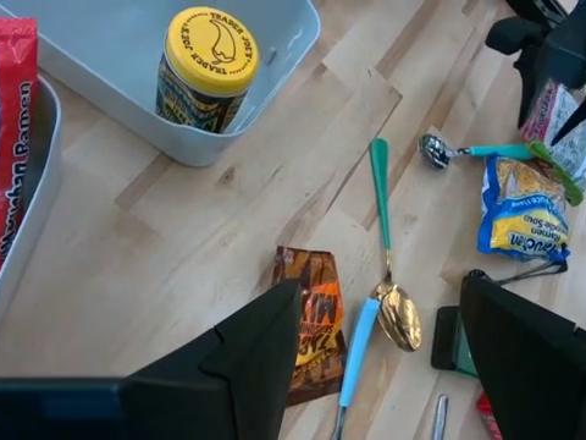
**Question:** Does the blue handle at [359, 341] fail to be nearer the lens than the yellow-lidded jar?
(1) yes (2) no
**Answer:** 1

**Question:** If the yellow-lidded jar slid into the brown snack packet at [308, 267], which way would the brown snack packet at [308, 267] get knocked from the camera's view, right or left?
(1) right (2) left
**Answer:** 1

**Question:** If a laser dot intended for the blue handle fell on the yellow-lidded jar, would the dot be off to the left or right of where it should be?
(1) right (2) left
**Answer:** 2

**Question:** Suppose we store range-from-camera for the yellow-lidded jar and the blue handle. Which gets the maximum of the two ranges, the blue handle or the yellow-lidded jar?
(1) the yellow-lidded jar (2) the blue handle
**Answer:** 2

